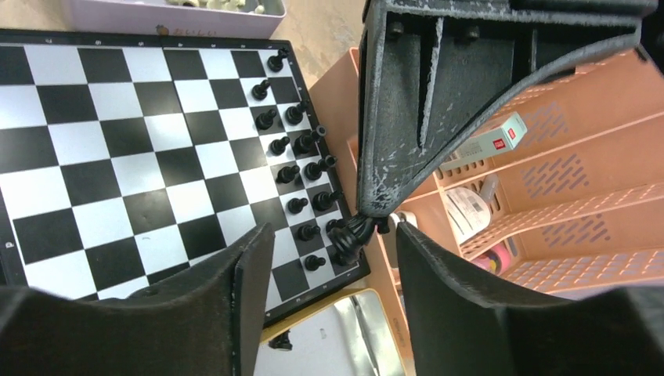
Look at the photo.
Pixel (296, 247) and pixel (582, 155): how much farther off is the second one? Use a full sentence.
Relative to the camera, pixel (582, 155) is deeper than pixel (296, 247) by 14 centimeters.

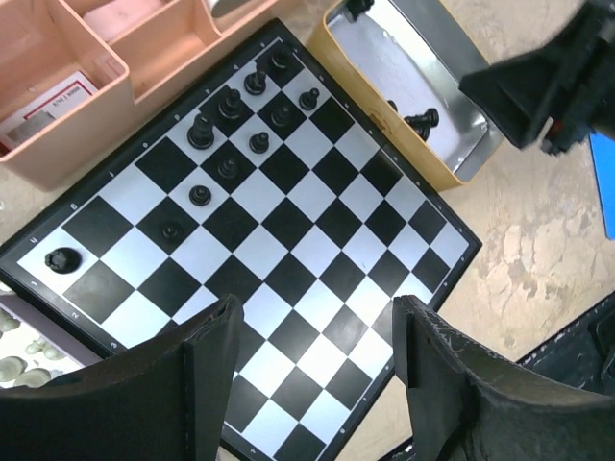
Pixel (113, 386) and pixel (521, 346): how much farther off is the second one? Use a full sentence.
Relative to the camera, pixel (521, 346) is deeper than pixel (113, 386) by 35 centimeters.

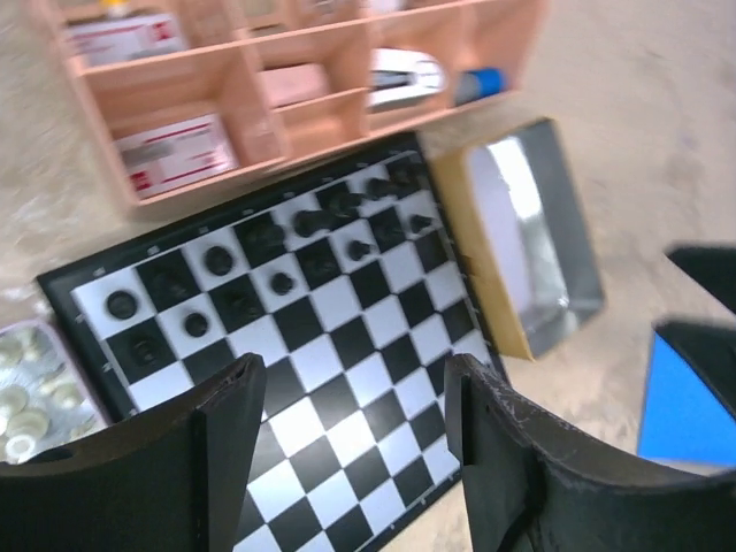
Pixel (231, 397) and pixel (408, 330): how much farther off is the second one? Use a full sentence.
Relative to the camera, pixel (408, 330) is deeper than pixel (231, 397) by 28 centimeters.

